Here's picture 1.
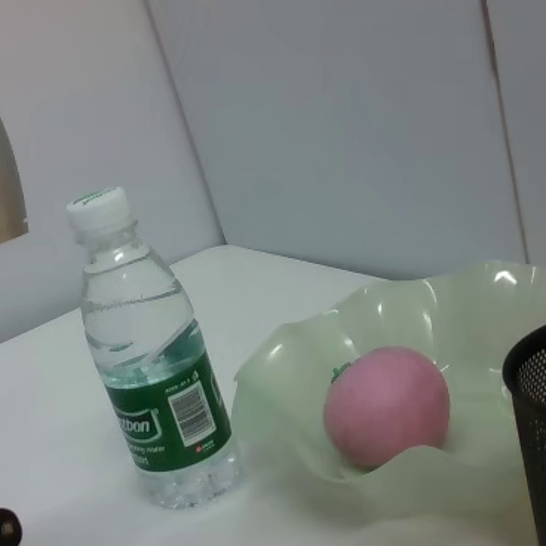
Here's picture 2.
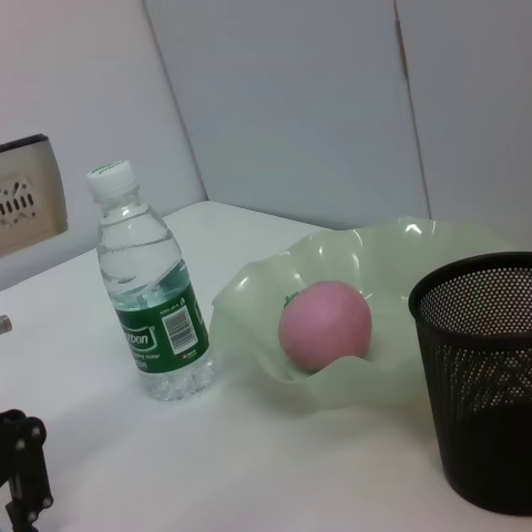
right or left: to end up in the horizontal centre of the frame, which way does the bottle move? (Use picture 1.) Right
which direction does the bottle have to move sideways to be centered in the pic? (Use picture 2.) Right
